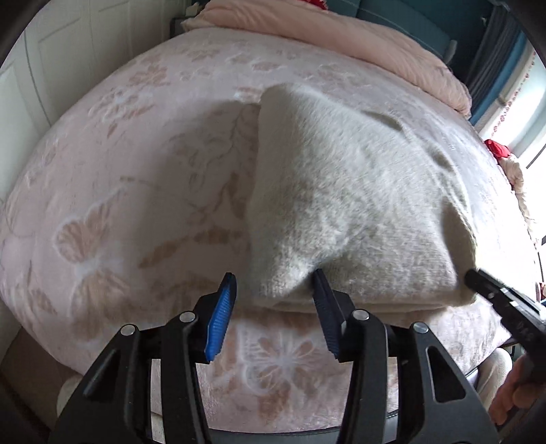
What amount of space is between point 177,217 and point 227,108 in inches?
6.86

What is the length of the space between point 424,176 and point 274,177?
14.9 centimetres

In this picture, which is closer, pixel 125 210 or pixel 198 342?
pixel 198 342

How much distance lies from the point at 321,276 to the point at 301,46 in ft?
2.632

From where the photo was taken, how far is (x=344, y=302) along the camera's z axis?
83 millimetres

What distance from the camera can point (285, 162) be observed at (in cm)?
12.8

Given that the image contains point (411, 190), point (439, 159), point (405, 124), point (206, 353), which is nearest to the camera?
point (206, 353)

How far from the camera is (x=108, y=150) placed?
0.577 feet

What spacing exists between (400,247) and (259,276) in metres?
0.096

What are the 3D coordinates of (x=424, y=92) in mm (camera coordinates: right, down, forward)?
(835, -711, 754)

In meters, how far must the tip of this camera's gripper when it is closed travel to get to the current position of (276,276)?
0.028

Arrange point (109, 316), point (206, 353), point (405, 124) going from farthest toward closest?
point (405, 124) > point (109, 316) > point (206, 353)

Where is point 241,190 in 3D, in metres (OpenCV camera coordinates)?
(-0.027, -0.028, 0.186)

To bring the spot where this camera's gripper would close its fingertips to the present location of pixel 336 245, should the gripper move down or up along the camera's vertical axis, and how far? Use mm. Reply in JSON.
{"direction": "up", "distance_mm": 22}

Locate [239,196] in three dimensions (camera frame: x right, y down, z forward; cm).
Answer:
(-2.9, -2.3, 18.3)

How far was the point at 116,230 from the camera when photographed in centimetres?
14.0

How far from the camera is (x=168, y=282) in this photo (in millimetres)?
134

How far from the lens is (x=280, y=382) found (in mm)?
118

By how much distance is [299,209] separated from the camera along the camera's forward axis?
11.3 cm

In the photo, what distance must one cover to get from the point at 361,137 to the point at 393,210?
68 mm

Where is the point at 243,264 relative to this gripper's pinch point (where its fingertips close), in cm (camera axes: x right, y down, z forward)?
(-2.1, -0.3, 2.3)

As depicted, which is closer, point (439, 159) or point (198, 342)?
point (198, 342)

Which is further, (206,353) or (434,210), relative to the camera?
(434,210)

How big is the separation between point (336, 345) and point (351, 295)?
5.4 cm

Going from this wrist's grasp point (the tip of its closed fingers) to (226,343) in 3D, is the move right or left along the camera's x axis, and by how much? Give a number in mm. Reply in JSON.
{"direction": "left", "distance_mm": 31}

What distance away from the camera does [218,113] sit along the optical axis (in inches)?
9.41

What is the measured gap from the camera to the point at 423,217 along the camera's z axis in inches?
5.41
